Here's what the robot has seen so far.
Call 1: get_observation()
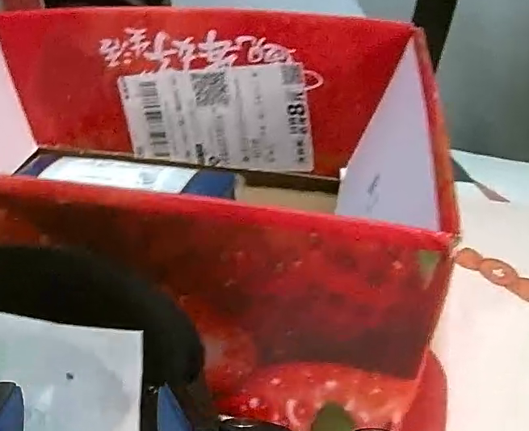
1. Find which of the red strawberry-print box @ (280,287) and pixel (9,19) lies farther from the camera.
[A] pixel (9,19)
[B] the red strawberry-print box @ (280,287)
A
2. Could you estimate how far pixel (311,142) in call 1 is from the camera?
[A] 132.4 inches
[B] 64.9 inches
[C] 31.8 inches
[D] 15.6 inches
D
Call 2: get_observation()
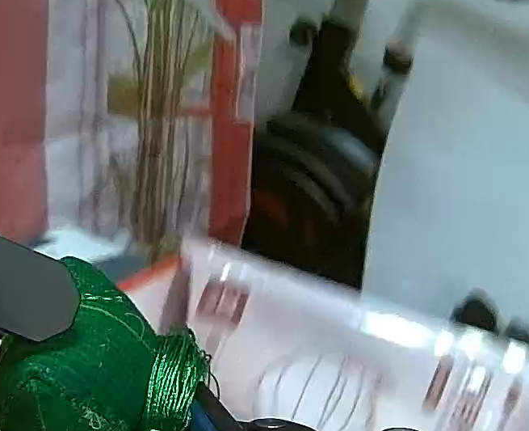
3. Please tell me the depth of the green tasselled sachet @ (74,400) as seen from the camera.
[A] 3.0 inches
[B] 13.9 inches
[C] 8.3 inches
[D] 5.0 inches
D
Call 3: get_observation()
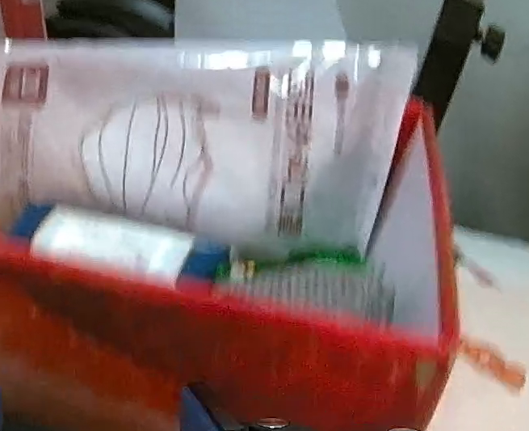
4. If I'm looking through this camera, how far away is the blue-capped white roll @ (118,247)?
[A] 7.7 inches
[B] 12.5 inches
B
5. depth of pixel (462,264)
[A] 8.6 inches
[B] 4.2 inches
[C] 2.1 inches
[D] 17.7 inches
D
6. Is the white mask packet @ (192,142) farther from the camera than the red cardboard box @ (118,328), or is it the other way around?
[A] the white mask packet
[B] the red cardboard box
A
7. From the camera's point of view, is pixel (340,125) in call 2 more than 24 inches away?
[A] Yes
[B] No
A
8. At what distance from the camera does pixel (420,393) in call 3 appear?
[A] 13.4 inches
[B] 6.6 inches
B
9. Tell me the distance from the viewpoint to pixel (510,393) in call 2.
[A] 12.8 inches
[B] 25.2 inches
A
